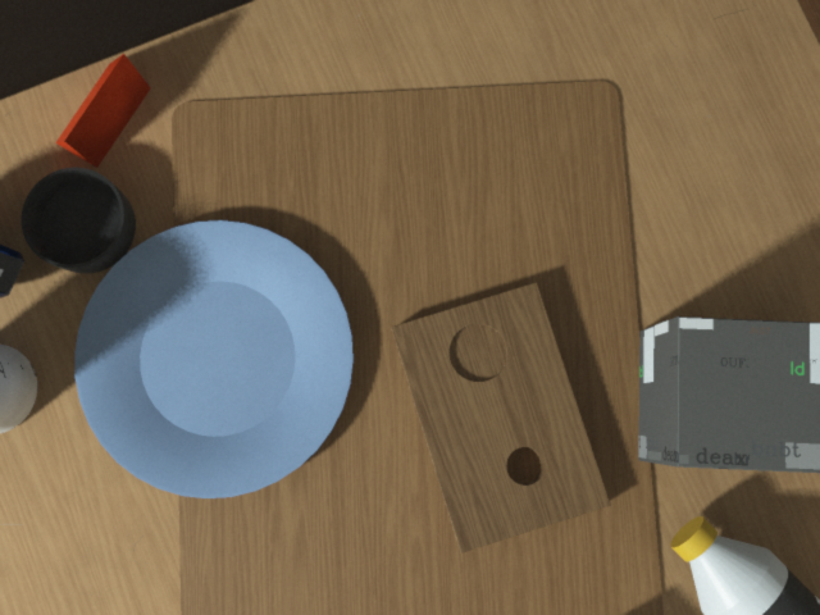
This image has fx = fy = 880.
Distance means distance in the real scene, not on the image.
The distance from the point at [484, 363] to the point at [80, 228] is 0.32 m.
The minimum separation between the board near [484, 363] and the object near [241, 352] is 0.03 m.
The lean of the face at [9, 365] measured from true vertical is 0°.
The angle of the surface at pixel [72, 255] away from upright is 90°.
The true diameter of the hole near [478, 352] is 0.04 m.
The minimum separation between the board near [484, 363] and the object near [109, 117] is 0.26 m.
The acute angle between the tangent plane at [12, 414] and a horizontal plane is 90°.
